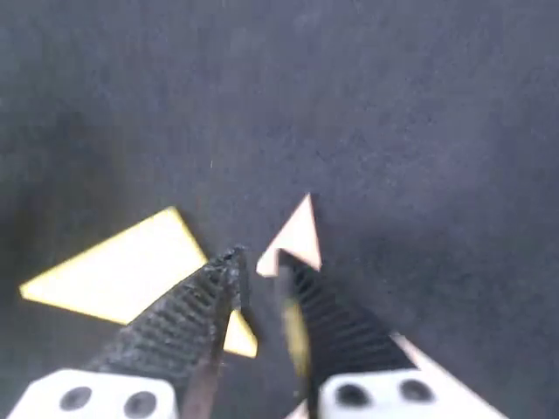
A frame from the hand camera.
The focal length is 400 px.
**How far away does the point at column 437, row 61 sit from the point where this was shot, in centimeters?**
15.2 cm

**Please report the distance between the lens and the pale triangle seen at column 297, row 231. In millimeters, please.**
166 mm

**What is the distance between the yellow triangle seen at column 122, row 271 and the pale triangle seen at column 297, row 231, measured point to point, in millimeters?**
76 mm

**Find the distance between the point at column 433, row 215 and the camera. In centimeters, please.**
16.4 cm

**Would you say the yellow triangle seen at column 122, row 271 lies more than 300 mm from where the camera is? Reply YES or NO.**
NO

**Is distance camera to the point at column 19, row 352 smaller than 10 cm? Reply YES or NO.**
NO

